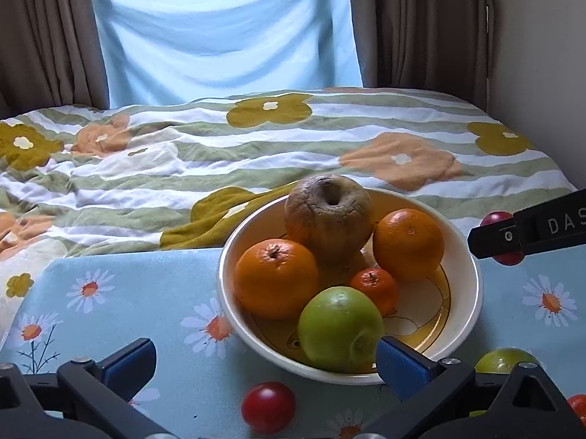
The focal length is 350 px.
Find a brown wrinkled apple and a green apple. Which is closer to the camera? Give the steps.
Brown wrinkled apple: at (328, 217), depth ≈ 25.3 cm
Green apple: at (340, 329), depth ≈ 19.5 cm
Compare the depths: 19.5 < 25.3
Closer: green apple
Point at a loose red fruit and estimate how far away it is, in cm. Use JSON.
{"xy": [269, 407], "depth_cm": 19.4}
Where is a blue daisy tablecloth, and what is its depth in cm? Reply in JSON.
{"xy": [119, 293], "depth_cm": 30.5}
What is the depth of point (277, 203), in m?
0.31
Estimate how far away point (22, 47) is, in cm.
103.5
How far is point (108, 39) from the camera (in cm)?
123.5
